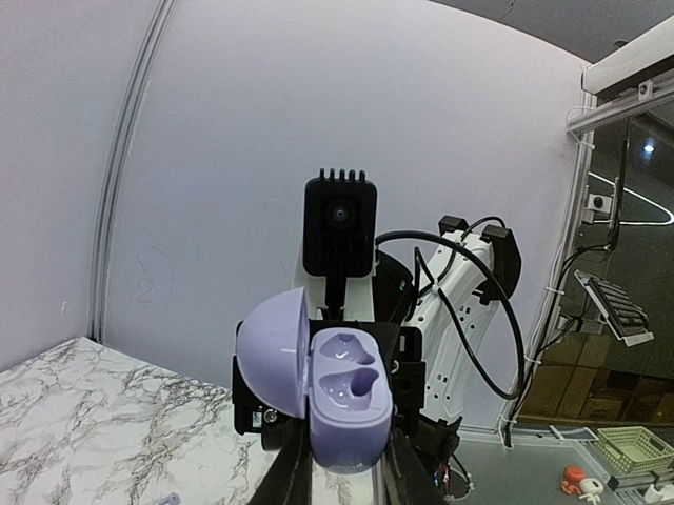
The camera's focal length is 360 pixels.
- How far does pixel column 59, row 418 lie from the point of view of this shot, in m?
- 0.405 metres.
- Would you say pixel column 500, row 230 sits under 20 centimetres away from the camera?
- No.
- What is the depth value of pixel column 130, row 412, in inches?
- 19.6 inches.
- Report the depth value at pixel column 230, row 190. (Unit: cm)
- 70.4 centimetres.
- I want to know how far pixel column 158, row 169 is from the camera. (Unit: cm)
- 70.7 centimetres.
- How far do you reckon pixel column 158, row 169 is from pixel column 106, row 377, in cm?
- 45.8 centimetres.
